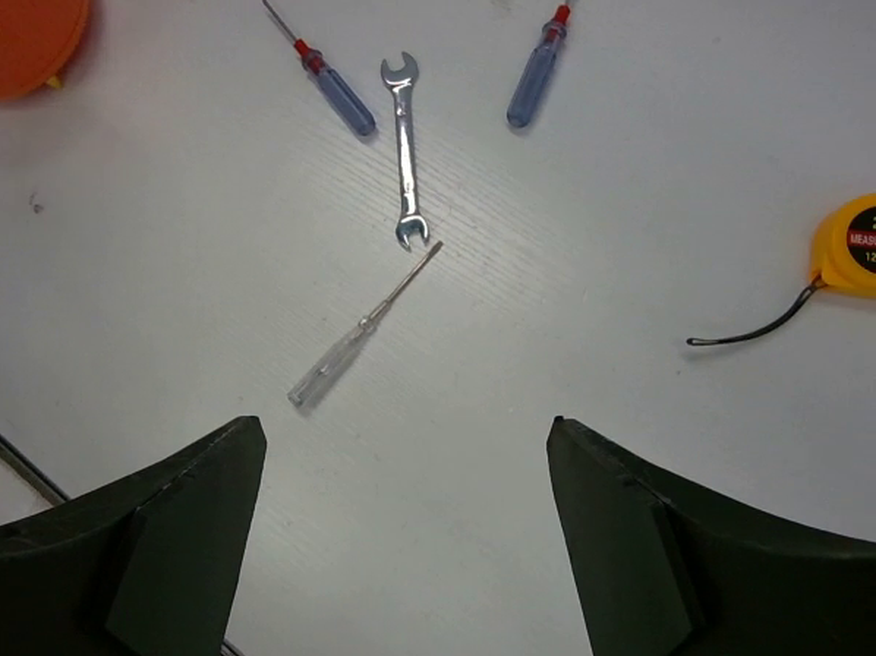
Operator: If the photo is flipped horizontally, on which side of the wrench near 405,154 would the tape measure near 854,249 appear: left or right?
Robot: left
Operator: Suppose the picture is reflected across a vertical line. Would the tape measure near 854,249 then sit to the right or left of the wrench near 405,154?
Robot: left
